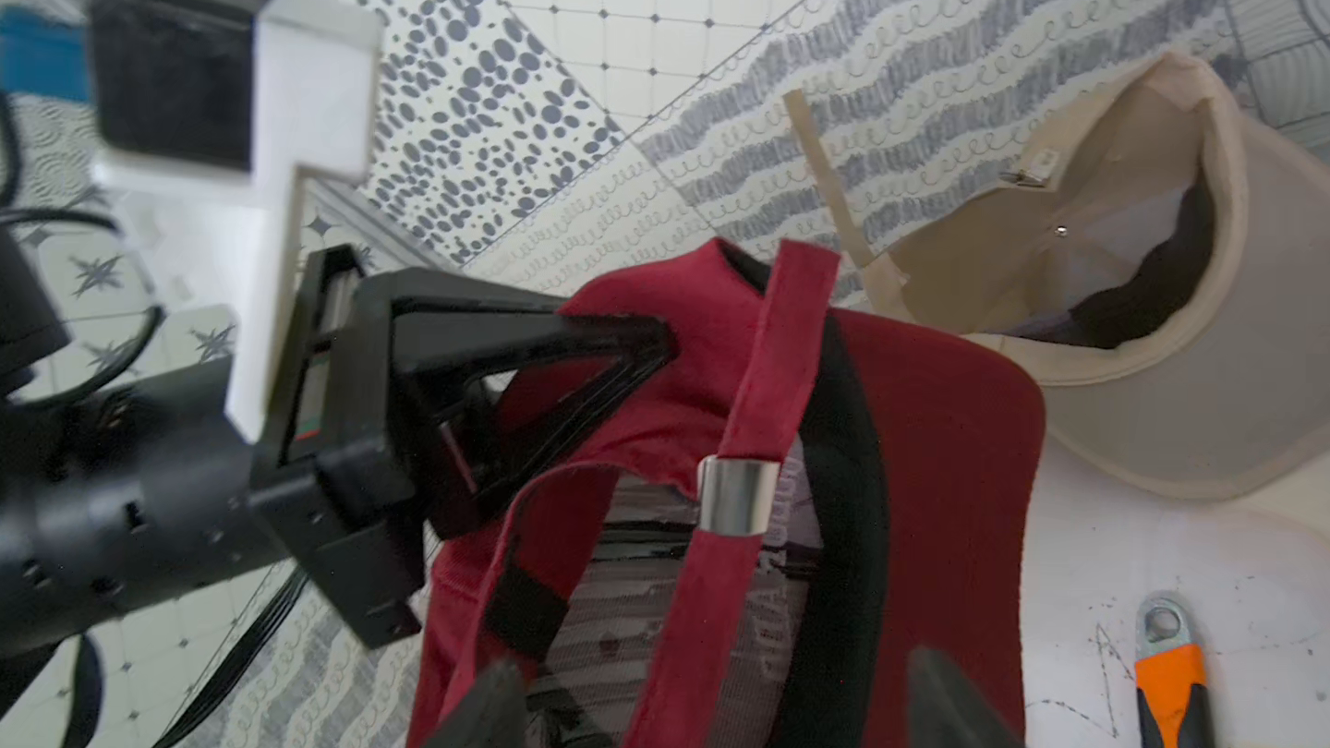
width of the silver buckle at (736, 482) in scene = 0.7 in
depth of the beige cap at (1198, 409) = 13.2 in
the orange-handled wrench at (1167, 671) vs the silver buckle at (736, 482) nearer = the silver buckle
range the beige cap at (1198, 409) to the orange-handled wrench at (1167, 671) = 5.1 in
